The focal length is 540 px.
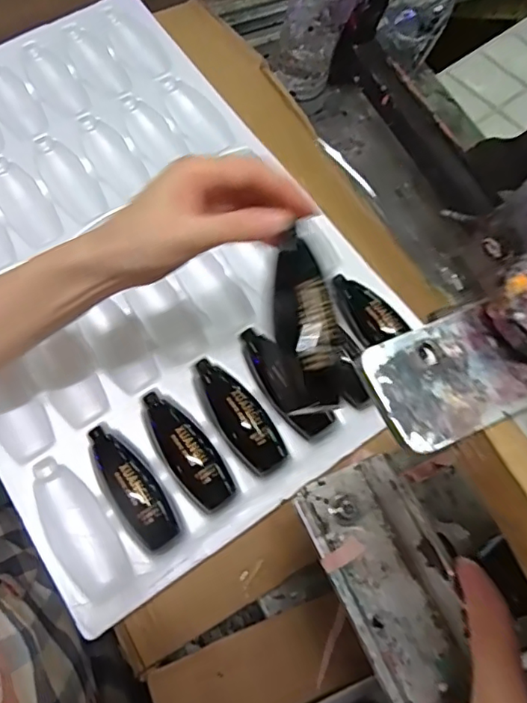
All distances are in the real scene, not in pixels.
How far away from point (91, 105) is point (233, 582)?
1.552 feet

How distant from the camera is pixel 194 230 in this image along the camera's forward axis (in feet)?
0.971

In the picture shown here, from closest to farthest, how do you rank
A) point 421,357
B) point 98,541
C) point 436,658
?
1. point 421,357
2. point 436,658
3. point 98,541

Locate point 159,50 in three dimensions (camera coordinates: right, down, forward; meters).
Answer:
(-0.116, -0.331, 0.563)

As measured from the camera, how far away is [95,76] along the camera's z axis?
54.8cm

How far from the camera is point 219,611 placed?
16.74 inches

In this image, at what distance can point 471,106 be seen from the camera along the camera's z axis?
86.9 centimetres

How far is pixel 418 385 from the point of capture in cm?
16.5

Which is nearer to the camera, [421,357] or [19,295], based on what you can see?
[421,357]

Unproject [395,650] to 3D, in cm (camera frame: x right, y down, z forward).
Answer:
(6.1, 14.7, 29.8)

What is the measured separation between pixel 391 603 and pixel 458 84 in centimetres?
82.2

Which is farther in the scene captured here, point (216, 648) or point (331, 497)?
point (216, 648)

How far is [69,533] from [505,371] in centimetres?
36.2

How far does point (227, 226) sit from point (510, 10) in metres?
1.134

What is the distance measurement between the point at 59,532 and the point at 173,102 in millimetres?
450

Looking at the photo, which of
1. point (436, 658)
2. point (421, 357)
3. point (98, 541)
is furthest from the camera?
point (98, 541)

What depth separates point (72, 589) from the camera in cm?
39.6

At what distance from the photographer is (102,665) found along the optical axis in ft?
1.769

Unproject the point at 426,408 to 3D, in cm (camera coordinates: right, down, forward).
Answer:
(4.3, 1.5, 16.3)

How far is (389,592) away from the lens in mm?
306

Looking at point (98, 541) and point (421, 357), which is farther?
point (98, 541)

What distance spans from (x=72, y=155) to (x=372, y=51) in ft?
1.112

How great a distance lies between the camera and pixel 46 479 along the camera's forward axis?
1.376 ft
